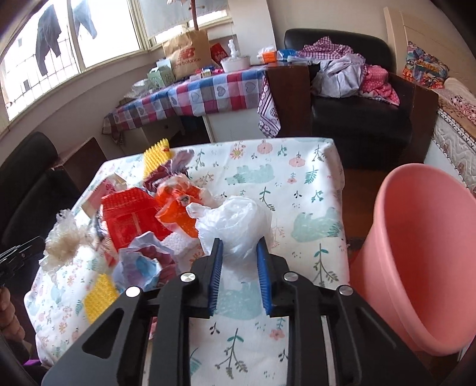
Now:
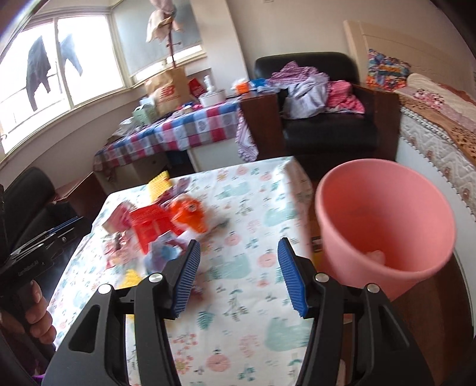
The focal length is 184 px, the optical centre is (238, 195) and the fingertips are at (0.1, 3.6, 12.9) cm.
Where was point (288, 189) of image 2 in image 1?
[329, 186]
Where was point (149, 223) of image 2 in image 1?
[128, 216]
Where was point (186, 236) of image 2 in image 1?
[174, 241]
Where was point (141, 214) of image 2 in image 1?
[117, 202]
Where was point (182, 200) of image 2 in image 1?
[172, 187]
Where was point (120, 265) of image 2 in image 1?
[96, 259]
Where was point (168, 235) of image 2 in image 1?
[148, 237]
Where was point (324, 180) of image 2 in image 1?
[384, 187]
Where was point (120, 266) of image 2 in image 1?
[96, 262]
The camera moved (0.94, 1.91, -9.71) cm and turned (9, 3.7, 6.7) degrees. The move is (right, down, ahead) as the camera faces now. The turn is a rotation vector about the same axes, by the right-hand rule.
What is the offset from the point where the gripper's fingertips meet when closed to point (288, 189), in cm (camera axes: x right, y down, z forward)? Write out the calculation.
Same point in image 1: (329, 186)
Lens distortion: too large to triangulate
Estimated depth ≈ 29.6 cm
Right of the camera ≈ 8.2 cm
Down from the camera ≈ -1.0 cm
From the fingertips = (right, down, depth) - fingertips = (8.2, -1.0, 29.6) - (0.1, 3.6, 12.9) = (8.1, -4.6, 16.7) cm
Between the fingers? no
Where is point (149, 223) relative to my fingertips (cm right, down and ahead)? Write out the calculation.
Same point in image 1: (128, 216)
Lens distortion: too large to triangulate
Estimated depth ≈ 25.9 cm
Right of the camera ≈ -13.8 cm
Down from the camera ≈ 4.2 cm
From the fingertips = (right, down, depth) - fingertips = (-13.8, 4.2, 25.9) - (0.1, 3.6, 12.9) = (-13.9, 0.6, 13.0) cm
Between the fingers? no
